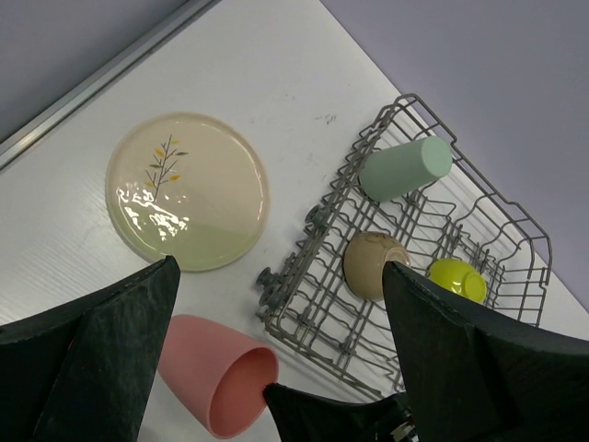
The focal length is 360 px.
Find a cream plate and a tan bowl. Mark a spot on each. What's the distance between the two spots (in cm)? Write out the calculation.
Cream plate: pixel (189, 197), depth ≈ 46.9 cm
Tan bowl: pixel (371, 249), depth ≈ 53.4 cm
Offset in the image plane ≈ 26.1 cm
Depth offset = 53.4 − 46.9 = 6.5 cm
Total distance = √(offset in the image plane² + depth offset²) = √(26.1² + 6.5²) = 26.9 cm
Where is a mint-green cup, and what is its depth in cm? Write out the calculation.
Pixel: (396, 170)
Opposite edges: (360, 183), (451, 154)
Size in pixels = √((451 − 360)² + (183 − 154)²) = 96 px
Real size ≈ 14.5 cm
Depth = focal length × real size / size in pixels = 360 × 14.5 / 96 = 54.4 cm
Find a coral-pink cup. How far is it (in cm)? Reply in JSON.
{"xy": [215, 367], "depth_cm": 27.7}
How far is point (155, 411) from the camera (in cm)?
41.7
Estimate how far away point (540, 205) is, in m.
0.719
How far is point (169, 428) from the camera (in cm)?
42.0
